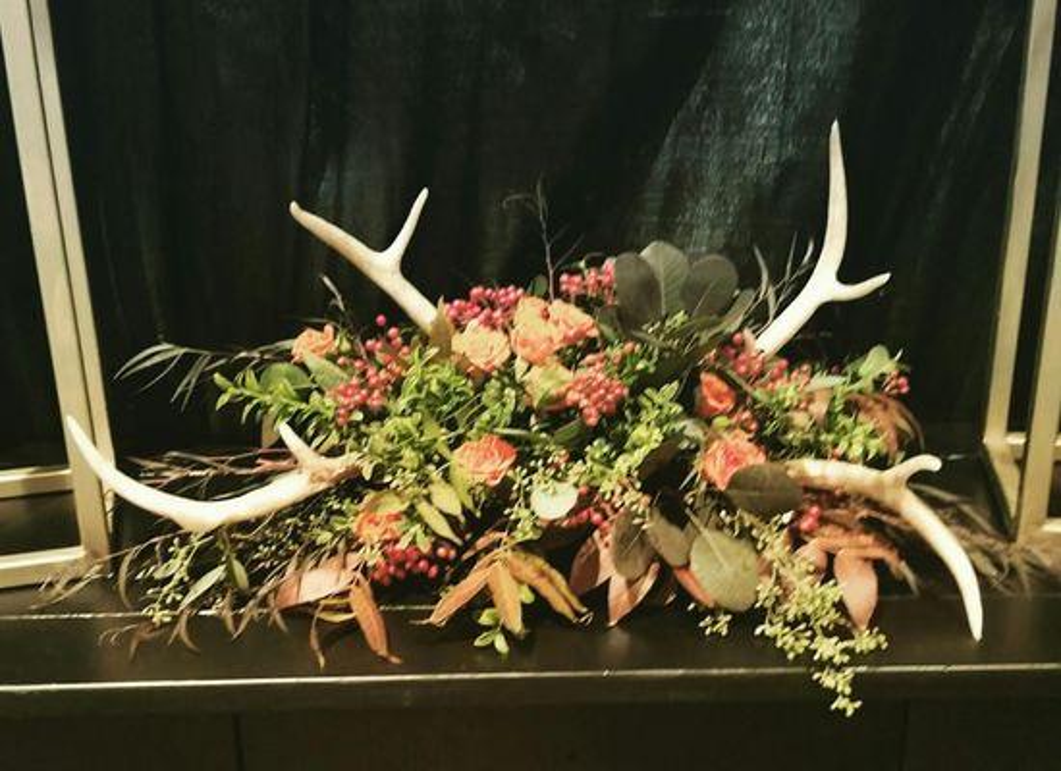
direct distance the red berry cluster @ column 371, row 372–the antler @ column 228, row 507: 0.16 metres
camera depth of the antler @ column 228, row 507: 1.51 metres
the burgundy leaf @ column 857, row 586 z distance from camera: 1.48 metres
distance from camera to the red berry cluster @ column 371, row 372: 1.53 metres
sensor-to-dried brown leaf @ column 371, row 619 distance: 1.47 metres
the floral arrangement observed depth: 1.49 metres
distance the floral arrangement @ column 556, row 459 to the burgundy leaf @ column 857, row 586: 0.26 metres
